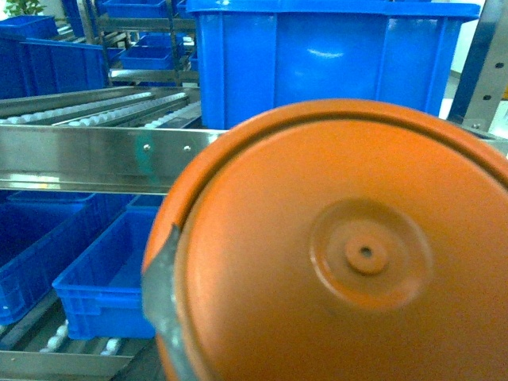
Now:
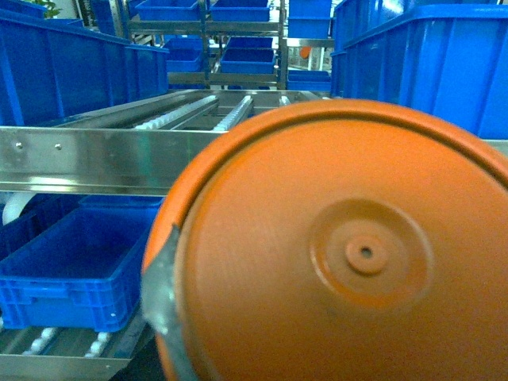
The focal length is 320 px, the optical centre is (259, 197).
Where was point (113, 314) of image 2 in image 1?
[5, 307]
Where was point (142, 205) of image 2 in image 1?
[69, 201]
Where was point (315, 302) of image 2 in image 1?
moved
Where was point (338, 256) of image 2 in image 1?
moved
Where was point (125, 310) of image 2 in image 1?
[21, 303]
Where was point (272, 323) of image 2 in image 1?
moved
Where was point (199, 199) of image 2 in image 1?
moved
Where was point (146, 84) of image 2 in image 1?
[66, 80]
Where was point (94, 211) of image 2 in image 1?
[21, 206]
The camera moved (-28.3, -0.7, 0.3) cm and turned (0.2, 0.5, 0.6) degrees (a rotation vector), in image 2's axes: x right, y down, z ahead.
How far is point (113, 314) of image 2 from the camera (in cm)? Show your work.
Match in image 1: (5, 307)
Lens distortion: small
Corrected for the turn = (5, 307) rotated by (-0.2, -0.5, -0.6) degrees = (1, 312)
Parallax in x = 1 - 113 = -112 px
Pixels from centre = 1 - 259 = -258 px
Depth = (focal length * move right - pixels from centre * move ahead) / parallax = (320 * (-28.3) - (-258) * 0.3) / (-112) = (-9056 - (-77.4)) / (-112) = -8978.6 / (-112) = 80.2 cm
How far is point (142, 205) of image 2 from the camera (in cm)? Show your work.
Match in image 1: (69, 201)
Lens distortion: small
Corrected for the turn = (69, 201) rotated by (-0.2, -0.5, -0.6) degrees = (65, 204)
Parallax in x = 65 - 142 = -77 px
Pixels from centre = 65 - 259 = -194 px
Depth = (focal length * move right - pixels from centre * move ahead) / parallax = (320 * (-28.3) - (-194) * 0.3) / (-77) = (-9056 - (-58.2)) / (-77) = -8997.8 / (-77) = 116.9 cm
